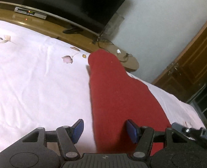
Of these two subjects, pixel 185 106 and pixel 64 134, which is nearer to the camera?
pixel 64 134

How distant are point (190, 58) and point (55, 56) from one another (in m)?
1.505

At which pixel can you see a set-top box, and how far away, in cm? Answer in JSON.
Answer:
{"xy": [30, 12], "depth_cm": 54.6}

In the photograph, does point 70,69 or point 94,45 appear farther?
point 94,45

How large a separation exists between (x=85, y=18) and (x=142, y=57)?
0.812m

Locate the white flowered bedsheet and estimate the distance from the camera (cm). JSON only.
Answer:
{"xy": [28, 80], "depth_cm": 17.9}

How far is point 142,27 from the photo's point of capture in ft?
3.269

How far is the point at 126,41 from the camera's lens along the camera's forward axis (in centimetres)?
109.3

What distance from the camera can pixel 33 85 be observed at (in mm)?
179

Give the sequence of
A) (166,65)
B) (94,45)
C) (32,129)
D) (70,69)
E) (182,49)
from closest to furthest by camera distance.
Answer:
(32,129), (70,69), (94,45), (182,49), (166,65)

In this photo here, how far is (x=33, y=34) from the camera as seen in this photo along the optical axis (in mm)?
288

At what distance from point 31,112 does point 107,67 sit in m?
0.175

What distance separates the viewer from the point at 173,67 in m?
1.195

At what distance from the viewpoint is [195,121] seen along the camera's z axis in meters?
0.681

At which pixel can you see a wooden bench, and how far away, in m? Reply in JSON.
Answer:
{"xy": [85, 41], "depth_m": 0.712}

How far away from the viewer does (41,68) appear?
218 mm

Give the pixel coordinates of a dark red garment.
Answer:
(118, 92)

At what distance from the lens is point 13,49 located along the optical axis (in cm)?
20.0

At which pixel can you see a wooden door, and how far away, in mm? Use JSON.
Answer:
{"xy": [197, 61], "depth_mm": 1146}

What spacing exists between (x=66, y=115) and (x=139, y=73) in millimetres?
1335

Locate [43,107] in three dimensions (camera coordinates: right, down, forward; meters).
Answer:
(-0.096, 0.036, 0.163)

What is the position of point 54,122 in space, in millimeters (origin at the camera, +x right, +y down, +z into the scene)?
(-75, 58, 156)
